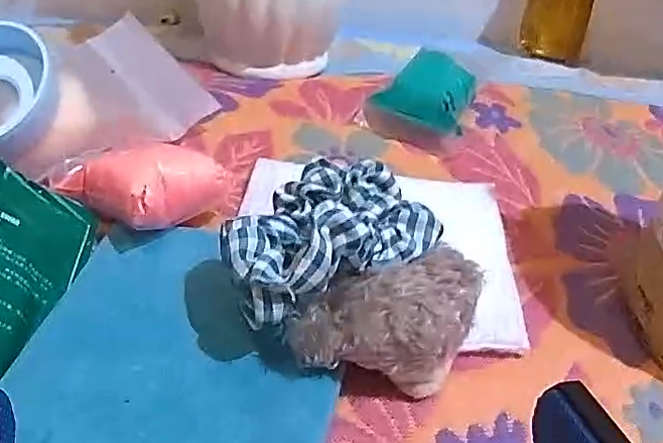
Suppose the teal drawstring pouch stays put and the checked scrunchie is blown away from it. Would the checked scrunchie drift to the right in the photo?
yes

Ranked by vertical place in the image, with rank 1 nearest the top edge, which of the teal drawstring pouch or the brown fuzzy toy has the lower-numbered rank?
the brown fuzzy toy

If a spotlight sweeping sideways lit the teal drawstring pouch first and then the brown fuzzy toy, which way was it moving, left or right?
right

